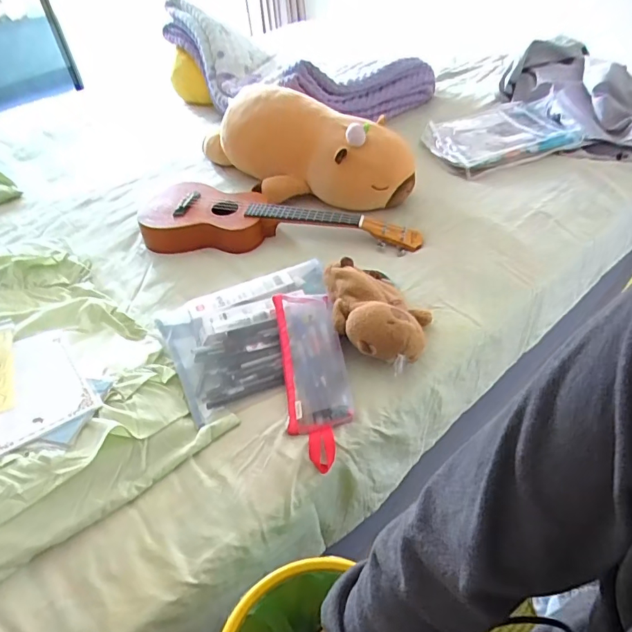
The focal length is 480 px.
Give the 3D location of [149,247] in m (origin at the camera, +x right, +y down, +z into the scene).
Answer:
(-0.374, -0.154, 1.070)

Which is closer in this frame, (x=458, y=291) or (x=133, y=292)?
(x=458, y=291)

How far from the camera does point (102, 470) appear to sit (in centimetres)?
60.4

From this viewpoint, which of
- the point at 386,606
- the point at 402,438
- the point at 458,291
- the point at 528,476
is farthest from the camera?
the point at 458,291

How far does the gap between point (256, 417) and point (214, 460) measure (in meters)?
0.09

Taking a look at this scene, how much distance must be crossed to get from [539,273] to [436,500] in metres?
0.71

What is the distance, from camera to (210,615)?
60.6cm

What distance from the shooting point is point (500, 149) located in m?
1.21

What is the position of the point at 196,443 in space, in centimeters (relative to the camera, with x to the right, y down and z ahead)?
(-16.3, 17.4, 65.2)

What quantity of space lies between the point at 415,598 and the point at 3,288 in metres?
0.89

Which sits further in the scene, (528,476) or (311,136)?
(311,136)

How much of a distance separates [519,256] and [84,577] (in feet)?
2.91

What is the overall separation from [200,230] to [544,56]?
109.9 cm

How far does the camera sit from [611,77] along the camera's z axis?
1.22 meters

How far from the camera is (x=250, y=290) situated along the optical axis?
2.779ft

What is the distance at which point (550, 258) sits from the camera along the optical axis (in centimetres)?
95.0

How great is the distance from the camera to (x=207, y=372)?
762 mm

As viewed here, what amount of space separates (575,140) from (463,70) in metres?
0.60

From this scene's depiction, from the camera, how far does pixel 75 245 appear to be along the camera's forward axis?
1077 mm

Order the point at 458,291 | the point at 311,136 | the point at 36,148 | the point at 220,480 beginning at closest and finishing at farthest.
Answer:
1. the point at 220,480
2. the point at 458,291
3. the point at 311,136
4. the point at 36,148

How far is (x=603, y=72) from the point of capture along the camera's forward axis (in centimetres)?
121.0

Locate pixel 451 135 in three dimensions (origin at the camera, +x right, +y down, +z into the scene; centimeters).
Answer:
(36.8, -49.0, 129.8)

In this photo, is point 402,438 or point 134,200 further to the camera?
point 134,200
